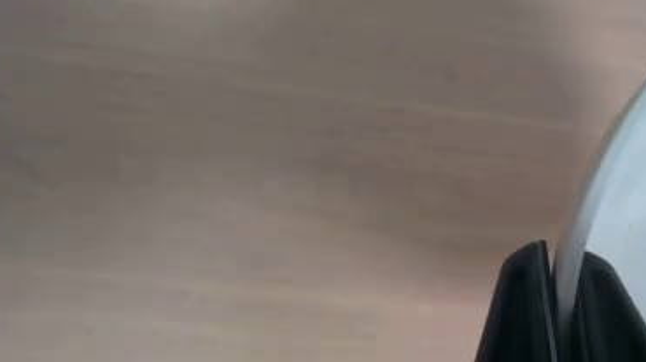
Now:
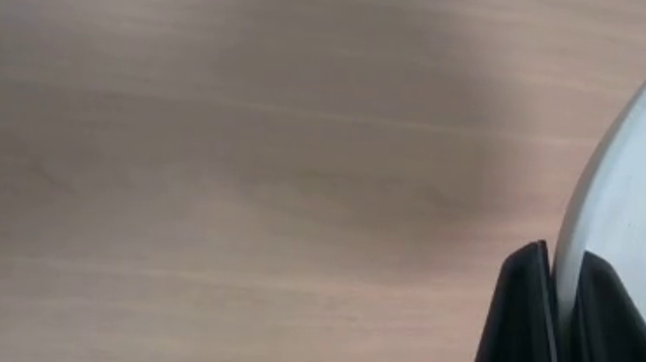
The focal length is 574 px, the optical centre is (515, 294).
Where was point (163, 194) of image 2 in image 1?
[153, 190]
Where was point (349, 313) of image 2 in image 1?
[366, 331]
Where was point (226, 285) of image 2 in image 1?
[226, 297]
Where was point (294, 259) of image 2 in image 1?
[305, 268]
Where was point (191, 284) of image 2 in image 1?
[186, 295]
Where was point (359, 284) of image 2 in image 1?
[379, 297]
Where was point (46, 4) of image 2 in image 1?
out of view
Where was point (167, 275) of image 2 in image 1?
[157, 285]
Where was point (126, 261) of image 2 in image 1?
[111, 268]
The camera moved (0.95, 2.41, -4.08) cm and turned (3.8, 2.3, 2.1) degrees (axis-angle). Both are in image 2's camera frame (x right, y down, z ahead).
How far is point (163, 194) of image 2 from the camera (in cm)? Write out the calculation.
Same point in image 1: (153, 190)
Lens distortion: small
Without the rotation = (153, 190) rotated by (-3.8, -2.3, -2.1) degrees = (120, 241)
Shift in y = 241 - 194 = 47 px
Pixels from centre = 241 - 294 = -53 px
Depth = (focal length * move down - pixels from centre * move ahead) / shift = (574 * 2.41 - (-53) * (-4.08)) / 47 = (1383.34 - 216.24) / 47 = 1167.1 / 47 = 24.8 cm
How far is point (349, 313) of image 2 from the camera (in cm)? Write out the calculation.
Same point in image 1: (366, 331)
Lens distortion: small
Without the rotation = (366, 331) rotated by (-3.8, -2.3, -2.1) degrees = (342, 376)
Shift in y = 376 - 313 = 63 px
Pixels from centre = 376 - 294 = 82 px
Depth = (focal length * move down - pixels from centre * move ahead) / shift = (574 * 2.41 - 82 * (-4.08)) / 63 = (1383.34 - (-334.56)) / 63 = 1717.9 / 63 = 27.3 cm
